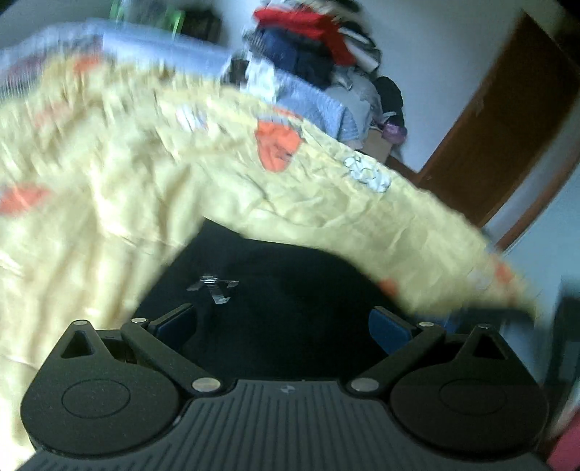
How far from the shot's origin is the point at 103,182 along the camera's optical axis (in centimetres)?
23.2

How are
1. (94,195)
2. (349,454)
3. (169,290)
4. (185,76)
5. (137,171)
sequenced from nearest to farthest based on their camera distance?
(349,454) → (169,290) → (94,195) → (137,171) → (185,76)

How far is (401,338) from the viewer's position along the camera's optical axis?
98 mm

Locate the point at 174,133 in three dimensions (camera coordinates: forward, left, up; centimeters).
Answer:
(33.7, 15.8, 15.6)

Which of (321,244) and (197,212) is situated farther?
(321,244)

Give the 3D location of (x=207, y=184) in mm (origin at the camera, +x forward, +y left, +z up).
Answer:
(292, 89, 67)

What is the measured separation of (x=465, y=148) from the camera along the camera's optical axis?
1840mm

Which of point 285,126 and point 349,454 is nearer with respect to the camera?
point 349,454

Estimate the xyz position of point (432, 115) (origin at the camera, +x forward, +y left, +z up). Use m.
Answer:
(1.843, -1.224, 1.071)

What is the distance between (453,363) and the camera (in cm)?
6.2

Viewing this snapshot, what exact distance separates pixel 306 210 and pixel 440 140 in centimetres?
224.5

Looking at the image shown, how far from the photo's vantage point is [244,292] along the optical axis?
0.217 metres

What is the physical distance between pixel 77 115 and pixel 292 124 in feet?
1.314

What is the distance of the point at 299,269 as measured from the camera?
256 millimetres

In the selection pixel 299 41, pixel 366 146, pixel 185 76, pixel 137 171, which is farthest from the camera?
pixel 366 146

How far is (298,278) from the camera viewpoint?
24.8 centimetres

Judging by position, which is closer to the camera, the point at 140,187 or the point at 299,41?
the point at 140,187

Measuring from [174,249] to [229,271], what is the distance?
0.178 ft

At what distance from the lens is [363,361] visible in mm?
212

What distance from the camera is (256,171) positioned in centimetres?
34.8

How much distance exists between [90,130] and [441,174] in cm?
247.3

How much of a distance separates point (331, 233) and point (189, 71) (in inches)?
20.72

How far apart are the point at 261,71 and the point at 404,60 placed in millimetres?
1750
